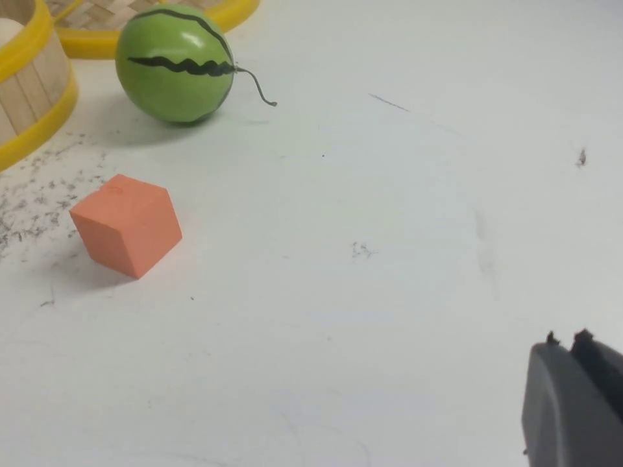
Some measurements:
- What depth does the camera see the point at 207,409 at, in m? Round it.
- 0.25 m.
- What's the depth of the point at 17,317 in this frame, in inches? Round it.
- The depth is 12 in.
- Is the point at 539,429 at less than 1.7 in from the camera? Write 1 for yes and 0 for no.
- 0
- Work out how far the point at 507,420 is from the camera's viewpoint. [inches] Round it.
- 9 in from the camera.
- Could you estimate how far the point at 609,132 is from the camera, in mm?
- 365 mm, roughly.
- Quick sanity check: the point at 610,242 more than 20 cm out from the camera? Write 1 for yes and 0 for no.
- 1
